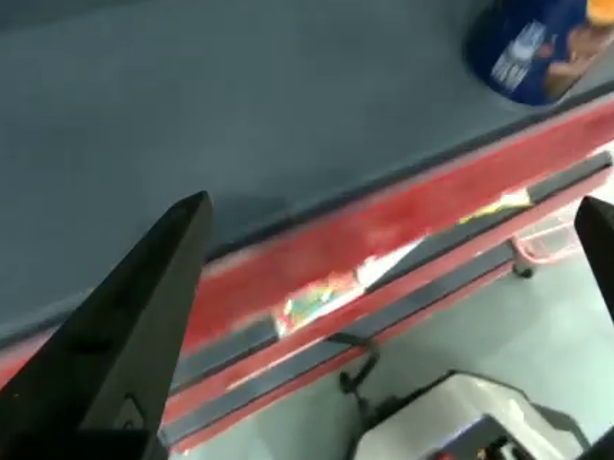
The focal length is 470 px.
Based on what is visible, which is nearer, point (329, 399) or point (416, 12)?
point (416, 12)

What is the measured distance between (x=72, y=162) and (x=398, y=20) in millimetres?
182

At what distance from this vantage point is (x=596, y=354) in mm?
1166

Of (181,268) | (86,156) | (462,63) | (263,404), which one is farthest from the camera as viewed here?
(263,404)

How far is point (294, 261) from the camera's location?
0.22m

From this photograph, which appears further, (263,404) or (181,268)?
(263,404)

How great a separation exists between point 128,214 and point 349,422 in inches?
36.86

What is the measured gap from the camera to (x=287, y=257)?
21.5 cm

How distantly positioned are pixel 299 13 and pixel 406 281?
0.46 meters

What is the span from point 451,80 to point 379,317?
83.0 centimetres

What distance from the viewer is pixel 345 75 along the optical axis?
244 mm

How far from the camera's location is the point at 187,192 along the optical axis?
213 millimetres

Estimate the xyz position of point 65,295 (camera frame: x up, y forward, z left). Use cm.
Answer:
(-2.5, 19.2, 9.2)

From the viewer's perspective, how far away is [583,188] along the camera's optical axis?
750mm

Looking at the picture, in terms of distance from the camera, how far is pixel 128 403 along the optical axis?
0.270 ft

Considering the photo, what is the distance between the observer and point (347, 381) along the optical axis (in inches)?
40.50

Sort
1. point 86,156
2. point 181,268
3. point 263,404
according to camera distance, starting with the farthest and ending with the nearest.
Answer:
point 263,404
point 86,156
point 181,268

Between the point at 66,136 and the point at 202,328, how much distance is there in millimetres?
103

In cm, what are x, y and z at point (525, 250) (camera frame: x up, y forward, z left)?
(-5.0, 110.4, -53.9)

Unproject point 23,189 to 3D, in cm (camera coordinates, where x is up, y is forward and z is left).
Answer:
(1.6, 20.8, 11.5)

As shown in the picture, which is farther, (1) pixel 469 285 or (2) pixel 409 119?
(1) pixel 469 285

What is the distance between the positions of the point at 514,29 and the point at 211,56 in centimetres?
15.0

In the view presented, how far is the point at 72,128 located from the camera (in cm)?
22.0
